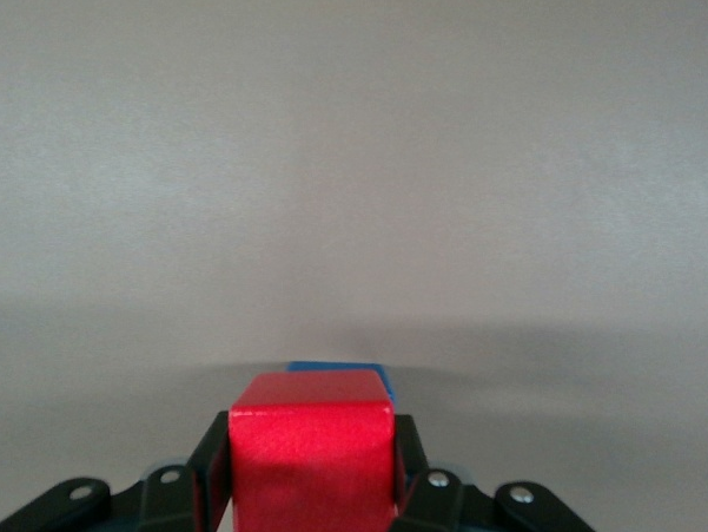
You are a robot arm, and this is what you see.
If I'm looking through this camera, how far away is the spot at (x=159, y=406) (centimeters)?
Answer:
Around 23.1 cm.
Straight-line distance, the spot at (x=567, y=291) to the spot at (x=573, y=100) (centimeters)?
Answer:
Just about 9.7 cm.
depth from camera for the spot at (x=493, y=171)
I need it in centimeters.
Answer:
Estimated at 23.1 cm.
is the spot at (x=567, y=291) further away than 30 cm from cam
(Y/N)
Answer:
N.
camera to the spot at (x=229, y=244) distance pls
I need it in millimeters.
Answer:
That's 229 mm.
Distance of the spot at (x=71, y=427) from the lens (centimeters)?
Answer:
The spot at (x=71, y=427) sits about 23.0 cm away.
